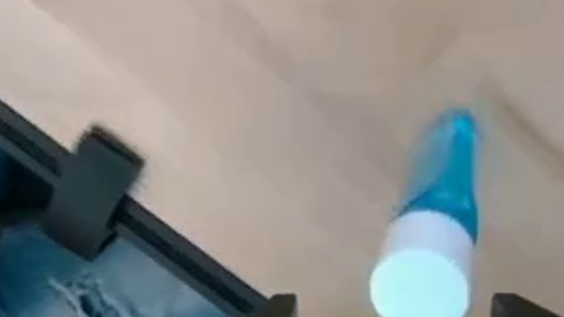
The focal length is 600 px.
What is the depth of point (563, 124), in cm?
20.1
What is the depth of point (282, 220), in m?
0.241
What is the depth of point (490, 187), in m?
0.217
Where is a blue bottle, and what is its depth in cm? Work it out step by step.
Position in the image: (421, 269)
Edge pixels: (397, 216), (476, 226)
Apparent size = sqrt((476 - 397)^2 + (226 - 216)^2) = 80 px
Actual size ≈ 2.0 cm
Depth = focal length * actual size / apparent size = 600 * 2.0 / 80 = 15.0 cm
